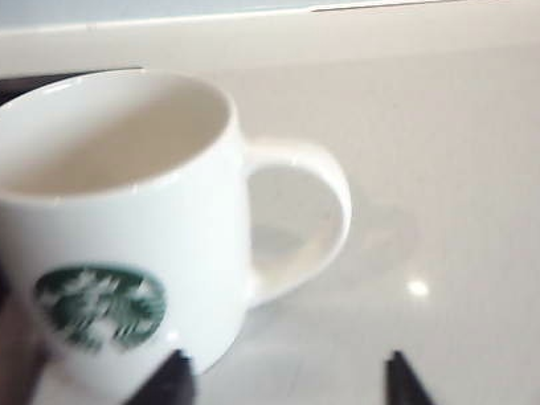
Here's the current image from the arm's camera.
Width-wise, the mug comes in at 9 centimeters.
